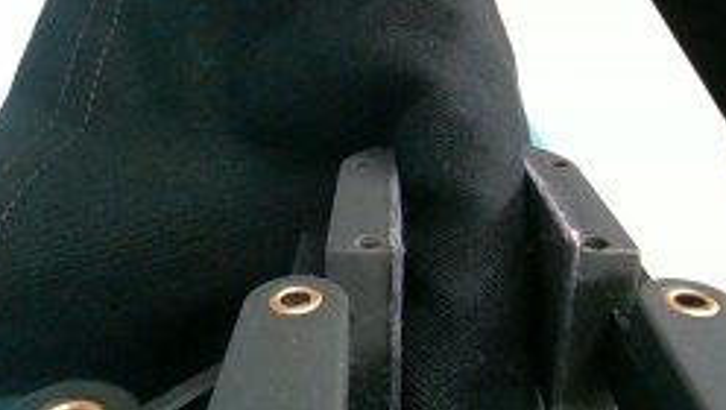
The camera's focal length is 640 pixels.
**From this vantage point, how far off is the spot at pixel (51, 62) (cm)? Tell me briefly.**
Depth: 14.2 centimetres.

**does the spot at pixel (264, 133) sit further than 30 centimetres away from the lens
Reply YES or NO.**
NO

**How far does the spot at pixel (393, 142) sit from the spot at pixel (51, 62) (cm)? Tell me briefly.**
8.5 centimetres

